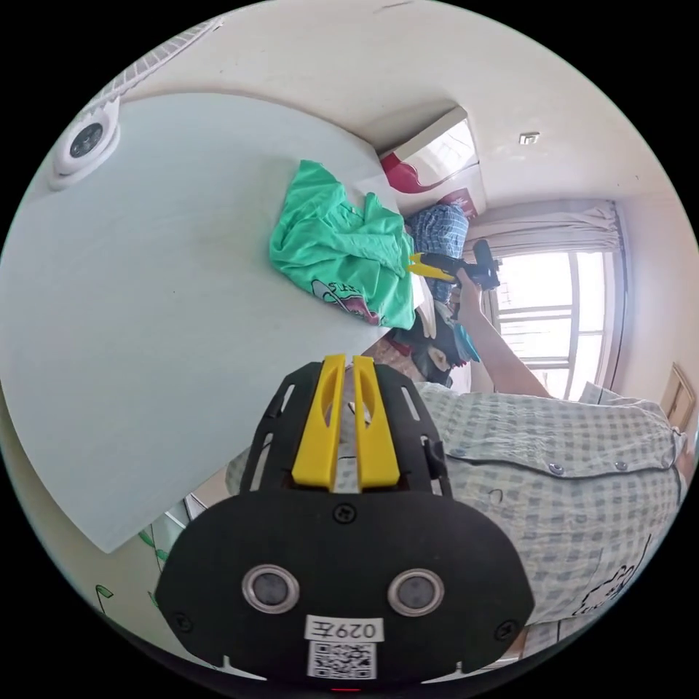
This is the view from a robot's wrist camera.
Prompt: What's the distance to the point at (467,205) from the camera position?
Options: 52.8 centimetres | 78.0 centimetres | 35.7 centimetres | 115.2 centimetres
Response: 115.2 centimetres

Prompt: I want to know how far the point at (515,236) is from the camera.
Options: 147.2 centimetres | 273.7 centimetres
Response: 147.2 centimetres

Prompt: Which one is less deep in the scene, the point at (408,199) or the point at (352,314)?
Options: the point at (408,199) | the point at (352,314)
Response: the point at (352,314)

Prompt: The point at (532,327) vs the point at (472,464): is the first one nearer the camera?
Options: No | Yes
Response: No

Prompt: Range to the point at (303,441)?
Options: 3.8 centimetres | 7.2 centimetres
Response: 7.2 centimetres

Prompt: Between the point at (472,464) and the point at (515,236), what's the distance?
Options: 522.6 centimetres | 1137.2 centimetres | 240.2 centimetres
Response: 240.2 centimetres

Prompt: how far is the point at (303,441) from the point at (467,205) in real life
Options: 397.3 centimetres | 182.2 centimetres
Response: 182.2 centimetres

